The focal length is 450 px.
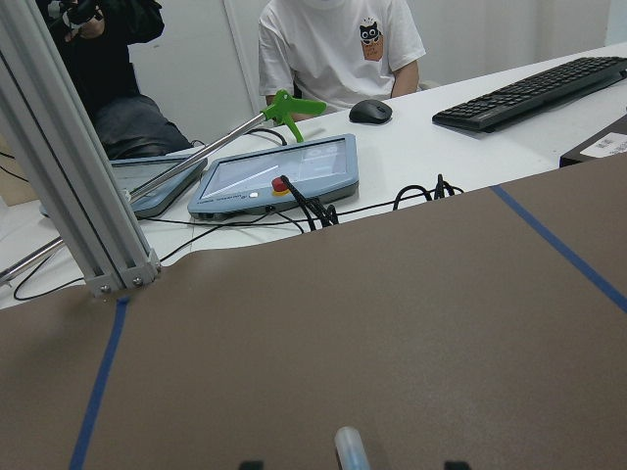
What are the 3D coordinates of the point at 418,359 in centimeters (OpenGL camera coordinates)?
(7.5, -9.0, -32.3)

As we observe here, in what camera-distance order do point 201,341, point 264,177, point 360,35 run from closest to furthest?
point 201,341
point 264,177
point 360,35

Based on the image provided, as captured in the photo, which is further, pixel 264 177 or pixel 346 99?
pixel 346 99

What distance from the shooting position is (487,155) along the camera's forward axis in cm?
78.1

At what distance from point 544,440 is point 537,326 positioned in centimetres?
9.0

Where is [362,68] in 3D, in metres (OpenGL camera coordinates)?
(0.163, 0.549, -1.499)

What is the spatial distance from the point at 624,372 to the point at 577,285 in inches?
3.31

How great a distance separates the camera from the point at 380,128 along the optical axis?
3.228 feet

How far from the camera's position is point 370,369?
1.063 ft

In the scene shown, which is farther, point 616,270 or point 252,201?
point 252,201

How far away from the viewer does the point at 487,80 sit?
1113 millimetres

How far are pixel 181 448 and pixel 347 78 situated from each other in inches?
53.28

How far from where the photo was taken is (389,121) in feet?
3.303

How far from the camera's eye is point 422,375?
0.311 m

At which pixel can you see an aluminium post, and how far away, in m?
[69, 167], 0.388 m

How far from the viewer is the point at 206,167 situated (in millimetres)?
969

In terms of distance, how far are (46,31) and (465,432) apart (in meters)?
0.419

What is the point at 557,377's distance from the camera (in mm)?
290
